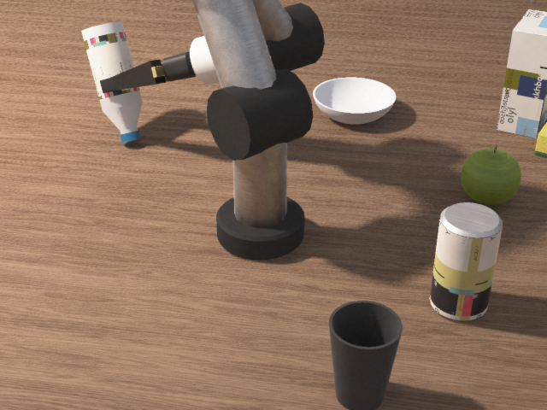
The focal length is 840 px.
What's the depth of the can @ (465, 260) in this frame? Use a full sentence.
The can @ (465, 260) sits 90 cm from the camera.
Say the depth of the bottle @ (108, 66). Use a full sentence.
The camera is separated from the bottle @ (108, 66) by 124 cm.
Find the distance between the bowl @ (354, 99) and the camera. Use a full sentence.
The camera is separated from the bowl @ (354, 99) by 141 cm.
